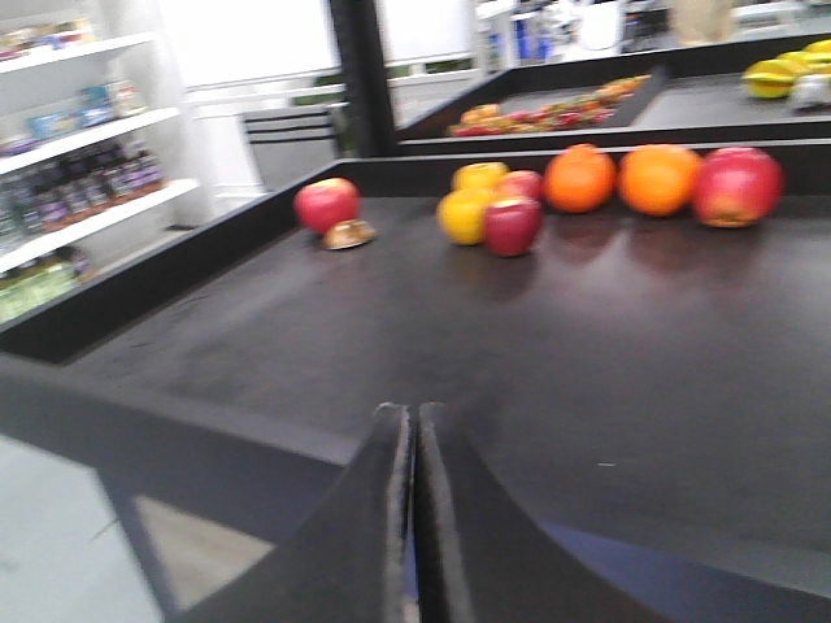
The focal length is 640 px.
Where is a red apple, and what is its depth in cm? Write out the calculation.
Location: (740, 182)
Edge pixels: (738, 147), (738, 226)
Size in the image = 226 − 147 = 79 px
Real size ≈ 9.5 cm
Distance = focal length × real size / size in the image = 640 × 9.5 / 79 = 77.0 cm
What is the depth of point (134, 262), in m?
0.870
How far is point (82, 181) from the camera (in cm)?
258.2
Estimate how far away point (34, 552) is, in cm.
154.7
